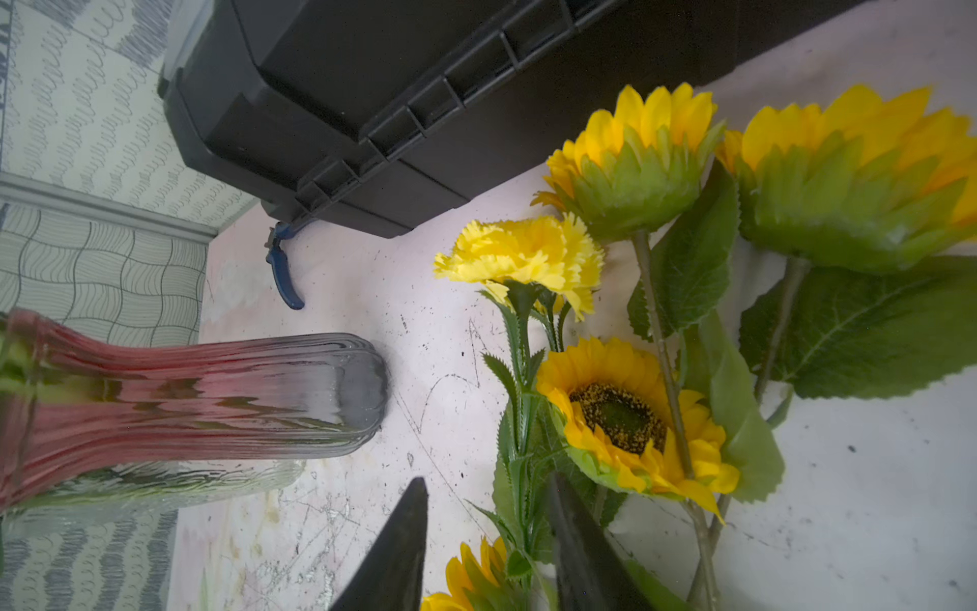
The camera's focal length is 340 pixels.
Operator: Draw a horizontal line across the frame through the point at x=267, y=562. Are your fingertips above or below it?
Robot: above
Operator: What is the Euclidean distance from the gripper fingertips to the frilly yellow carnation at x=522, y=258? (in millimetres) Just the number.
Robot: 74
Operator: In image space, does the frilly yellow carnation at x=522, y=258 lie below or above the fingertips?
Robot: above
